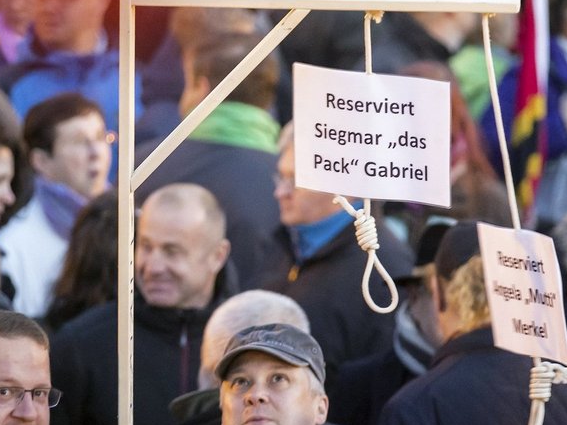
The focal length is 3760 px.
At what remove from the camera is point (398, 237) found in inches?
580

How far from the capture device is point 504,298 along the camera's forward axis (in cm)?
890

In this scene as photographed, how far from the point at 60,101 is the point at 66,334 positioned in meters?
3.36

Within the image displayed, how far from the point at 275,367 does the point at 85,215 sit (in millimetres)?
4083

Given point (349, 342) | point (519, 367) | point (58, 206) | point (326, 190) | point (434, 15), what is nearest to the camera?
point (326, 190)

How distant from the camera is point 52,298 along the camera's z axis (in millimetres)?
13939

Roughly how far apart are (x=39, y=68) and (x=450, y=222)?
183 inches

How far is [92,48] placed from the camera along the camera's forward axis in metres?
17.4

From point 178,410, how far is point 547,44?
7211 millimetres

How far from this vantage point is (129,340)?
28.6ft

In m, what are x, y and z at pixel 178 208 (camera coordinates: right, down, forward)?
(-0.37, -0.01, 13.09)

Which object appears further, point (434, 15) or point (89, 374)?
point (434, 15)

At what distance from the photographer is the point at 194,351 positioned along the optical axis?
12.5m

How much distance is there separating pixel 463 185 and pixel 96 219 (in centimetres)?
226

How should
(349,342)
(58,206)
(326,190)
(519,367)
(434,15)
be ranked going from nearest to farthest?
(326,190) < (519,367) < (349,342) < (58,206) < (434,15)

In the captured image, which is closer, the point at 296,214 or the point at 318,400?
the point at 318,400

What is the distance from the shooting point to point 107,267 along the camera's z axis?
13334 mm

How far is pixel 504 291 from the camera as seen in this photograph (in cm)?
891

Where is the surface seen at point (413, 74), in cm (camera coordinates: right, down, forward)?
(54, -57, 1549)

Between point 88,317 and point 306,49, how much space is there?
5.43 m

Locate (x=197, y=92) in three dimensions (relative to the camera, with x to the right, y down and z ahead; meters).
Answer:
(-0.35, -0.49, 15.44)

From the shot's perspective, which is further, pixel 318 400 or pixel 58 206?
pixel 58 206

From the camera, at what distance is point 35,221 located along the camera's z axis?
49.5ft
